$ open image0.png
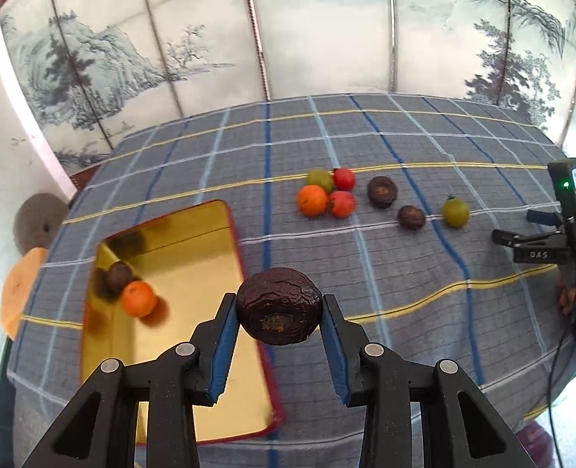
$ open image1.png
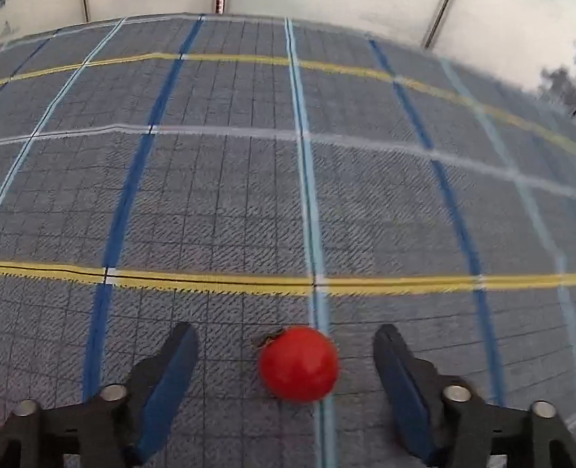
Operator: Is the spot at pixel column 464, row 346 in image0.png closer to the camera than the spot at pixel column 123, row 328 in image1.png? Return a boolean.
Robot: false
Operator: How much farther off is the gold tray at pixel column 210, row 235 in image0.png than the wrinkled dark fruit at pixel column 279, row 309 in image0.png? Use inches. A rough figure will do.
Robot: approx. 8 inches
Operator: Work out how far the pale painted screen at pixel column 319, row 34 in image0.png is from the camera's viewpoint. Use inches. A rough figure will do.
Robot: approx. 27 inches
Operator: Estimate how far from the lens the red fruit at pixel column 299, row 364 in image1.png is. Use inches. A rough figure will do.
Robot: approx. 4 inches
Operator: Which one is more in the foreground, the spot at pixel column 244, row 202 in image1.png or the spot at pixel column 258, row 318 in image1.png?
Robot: the spot at pixel column 258, row 318 in image1.png
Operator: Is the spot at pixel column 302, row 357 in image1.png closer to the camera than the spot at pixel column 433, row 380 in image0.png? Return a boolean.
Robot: false
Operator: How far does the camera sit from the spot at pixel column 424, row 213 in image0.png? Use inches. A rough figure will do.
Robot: approx. 12 inches
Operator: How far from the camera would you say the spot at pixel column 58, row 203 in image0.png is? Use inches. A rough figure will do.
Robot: approx. 45 inches
